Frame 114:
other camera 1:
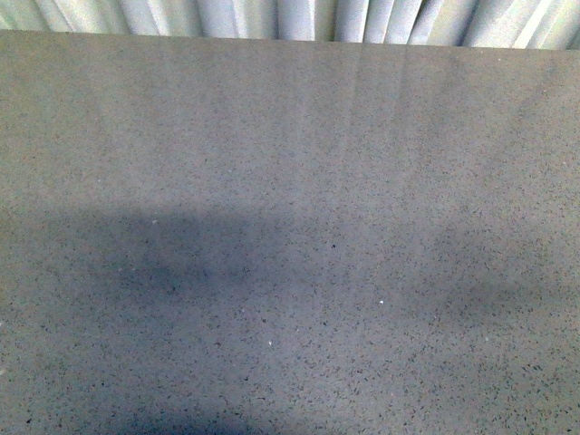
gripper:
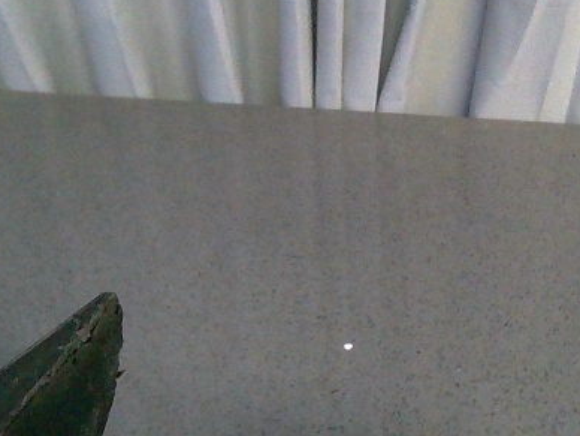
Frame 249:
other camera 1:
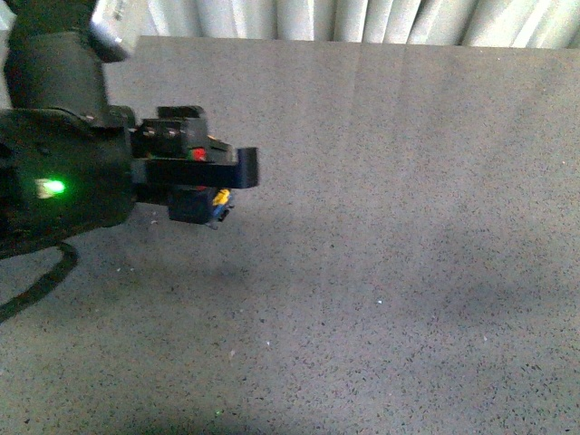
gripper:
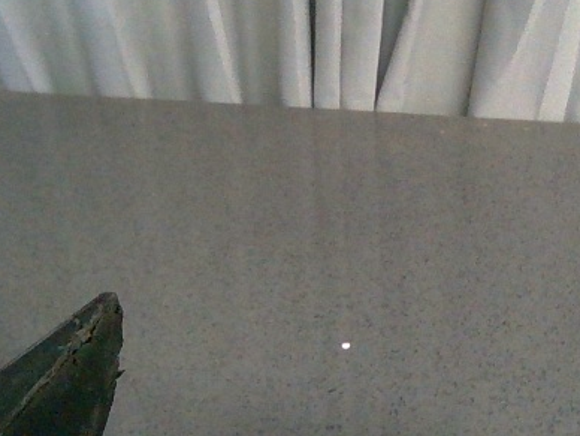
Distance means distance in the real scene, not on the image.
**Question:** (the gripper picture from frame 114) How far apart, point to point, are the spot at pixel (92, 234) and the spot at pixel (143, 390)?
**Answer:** about 18.1 centimetres

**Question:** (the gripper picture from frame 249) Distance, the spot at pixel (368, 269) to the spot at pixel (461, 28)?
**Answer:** about 30.3 centimetres

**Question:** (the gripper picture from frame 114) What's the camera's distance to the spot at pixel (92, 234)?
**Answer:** about 51.9 centimetres

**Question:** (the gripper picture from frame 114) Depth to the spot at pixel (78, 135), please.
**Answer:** about 67.4 centimetres

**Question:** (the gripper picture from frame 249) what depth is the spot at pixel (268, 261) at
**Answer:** about 47.7 centimetres

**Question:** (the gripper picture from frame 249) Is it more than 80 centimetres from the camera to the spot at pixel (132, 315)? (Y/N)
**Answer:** N

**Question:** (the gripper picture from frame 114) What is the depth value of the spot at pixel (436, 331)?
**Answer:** about 40.6 centimetres

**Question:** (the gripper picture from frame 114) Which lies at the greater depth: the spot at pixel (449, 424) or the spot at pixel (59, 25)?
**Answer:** the spot at pixel (59, 25)

